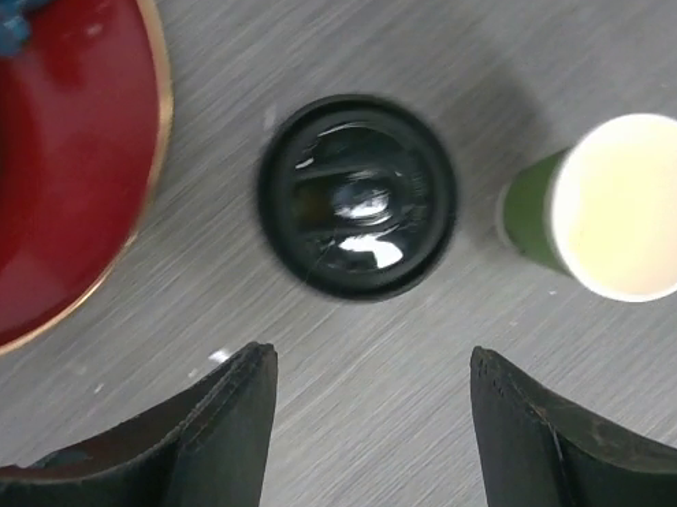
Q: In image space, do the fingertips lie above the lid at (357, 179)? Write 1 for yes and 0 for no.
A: 0
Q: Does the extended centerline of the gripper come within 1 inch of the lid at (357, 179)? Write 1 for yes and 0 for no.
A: 1
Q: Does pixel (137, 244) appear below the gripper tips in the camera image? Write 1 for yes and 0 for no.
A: 0
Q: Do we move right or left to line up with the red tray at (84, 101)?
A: left
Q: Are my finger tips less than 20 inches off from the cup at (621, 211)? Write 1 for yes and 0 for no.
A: 1
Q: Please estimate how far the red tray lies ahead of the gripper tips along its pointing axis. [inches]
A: 7.7
